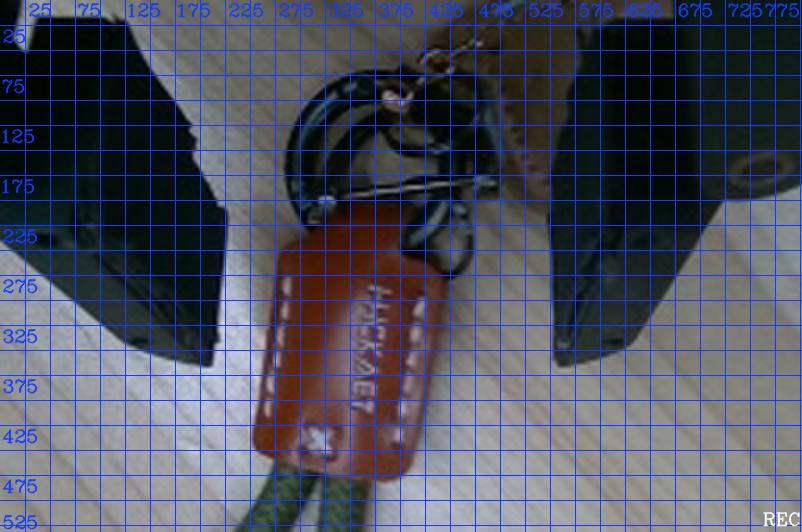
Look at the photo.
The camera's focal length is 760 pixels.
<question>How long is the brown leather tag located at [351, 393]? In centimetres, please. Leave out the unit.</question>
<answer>4.0</answer>
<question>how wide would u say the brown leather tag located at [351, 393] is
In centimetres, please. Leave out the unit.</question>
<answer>2.5</answer>
